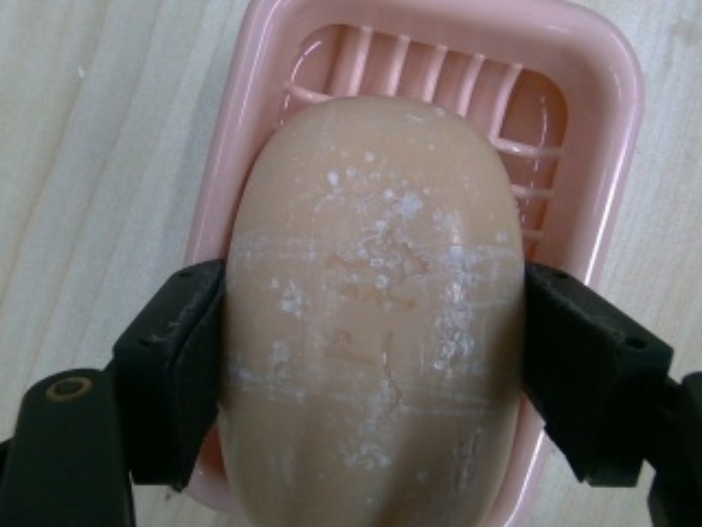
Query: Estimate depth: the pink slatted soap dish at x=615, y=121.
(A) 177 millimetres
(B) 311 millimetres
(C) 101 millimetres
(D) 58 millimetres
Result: (C) 101 millimetres
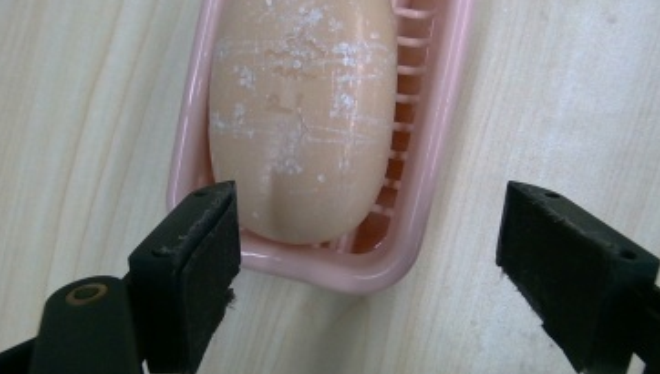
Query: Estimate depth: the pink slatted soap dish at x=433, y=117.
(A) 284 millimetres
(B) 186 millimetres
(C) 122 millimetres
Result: (C) 122 millimetres
